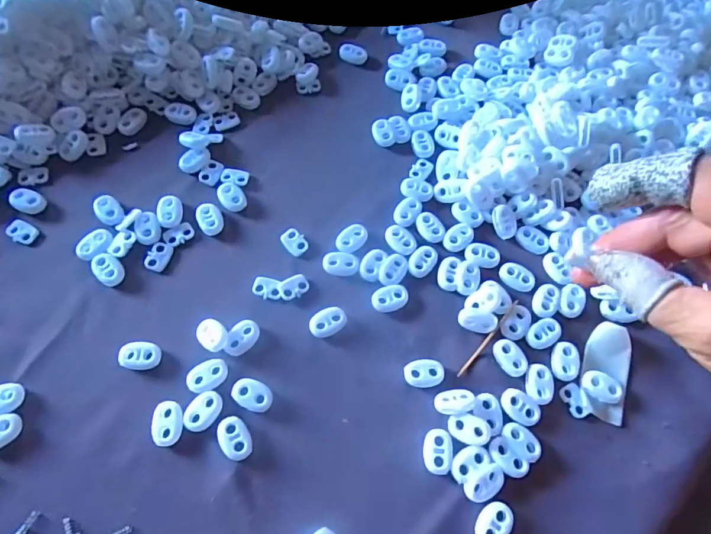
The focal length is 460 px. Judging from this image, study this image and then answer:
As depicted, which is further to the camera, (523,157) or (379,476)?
(523,157)

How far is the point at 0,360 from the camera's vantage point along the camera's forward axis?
0.260 m

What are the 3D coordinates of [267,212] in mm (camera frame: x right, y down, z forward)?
(-59, -36, 305)

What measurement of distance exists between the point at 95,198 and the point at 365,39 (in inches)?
9.34

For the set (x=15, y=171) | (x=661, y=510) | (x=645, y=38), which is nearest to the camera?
(x=661, y=510)

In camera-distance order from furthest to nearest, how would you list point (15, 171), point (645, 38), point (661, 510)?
point (645, 38) → point (15, 171) → point (661, 510)

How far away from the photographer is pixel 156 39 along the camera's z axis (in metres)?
0.315

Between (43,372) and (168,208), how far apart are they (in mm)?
117

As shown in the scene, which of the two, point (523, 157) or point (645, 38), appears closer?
point (523, 157)

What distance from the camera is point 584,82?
0.344 meters

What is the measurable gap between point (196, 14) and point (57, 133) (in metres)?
0.127

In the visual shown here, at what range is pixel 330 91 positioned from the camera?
0.351 meters

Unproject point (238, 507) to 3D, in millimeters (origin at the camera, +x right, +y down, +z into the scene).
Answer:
(-60, 122, 235)

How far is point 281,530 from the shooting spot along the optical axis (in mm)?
231

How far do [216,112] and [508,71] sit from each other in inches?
8.87

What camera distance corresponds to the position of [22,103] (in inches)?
12.11

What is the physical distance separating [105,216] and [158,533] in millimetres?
185

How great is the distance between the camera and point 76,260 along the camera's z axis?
281 millimetres

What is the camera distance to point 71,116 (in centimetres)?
30.7

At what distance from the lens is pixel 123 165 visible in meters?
0.314

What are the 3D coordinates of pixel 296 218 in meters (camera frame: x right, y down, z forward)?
(-0.039, -0.032, 0.305)

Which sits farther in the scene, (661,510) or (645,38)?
(645,38)

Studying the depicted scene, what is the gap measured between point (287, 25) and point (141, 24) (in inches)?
4.10
